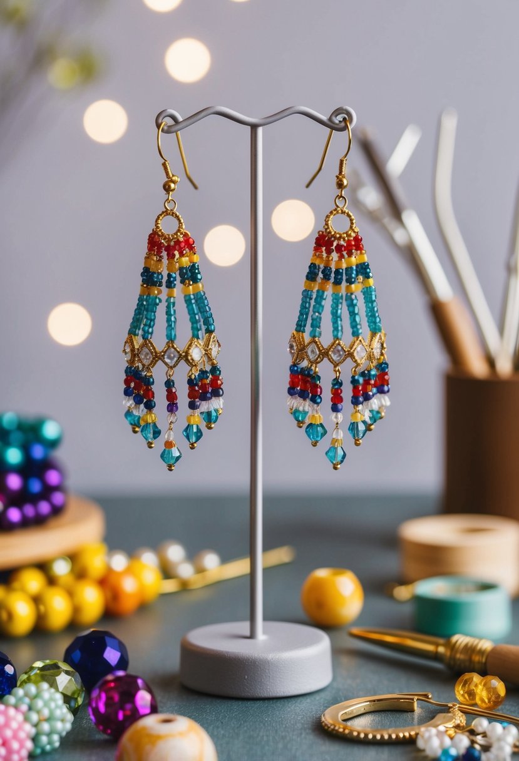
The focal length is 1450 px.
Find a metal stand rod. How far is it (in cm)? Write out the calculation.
Pixel: (254, 315)
Edge pixels: (250, 117), (254, 638)
Span in the image = sqrt((254 - 250)^2 + (638 - 117)^2) = 521 px
Real span: about 10.4 cm
Depth = focal length * real span / span in the image = 1450 * 10.4 / 521 = 28.9 cm
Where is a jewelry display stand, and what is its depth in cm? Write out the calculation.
Pixel: (256, 640)
Edge pixels: (256, 119), (256, 694)
Span in the image = 694 - 119 = 575 px
Real span: about 11.4 cm
Depth = focal length * real span / span in the image = 1450 * 11.4 / 575 = 28.7 cm
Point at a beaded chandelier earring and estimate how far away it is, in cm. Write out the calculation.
Pixel: (364, 352)
Edge pixels: (336, 468), (349, 124)
Span in the image = sqrt((349 - 336)^2 + (468 - 124)^2) = 344 px
Real span: about 6.7 cm
Depth = focal length * real span / span in the image = 1450 * 6.7 / 344 = 28.2 cm
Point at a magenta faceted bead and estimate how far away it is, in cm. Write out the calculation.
Pixel: (120, 702)
Edge pixels: (92, 721), (147, 684)
Span in the image = sqrt((147 - 92)^2 + (721 - 684)^2) = 66 px
Real span: about 1.2 cm
Depth = focal length * real span / span in the image = 1450 * 1.2 / 66 = 26.4 cm
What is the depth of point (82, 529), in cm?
35.2
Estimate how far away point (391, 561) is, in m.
0.39
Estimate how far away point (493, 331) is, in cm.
41.1
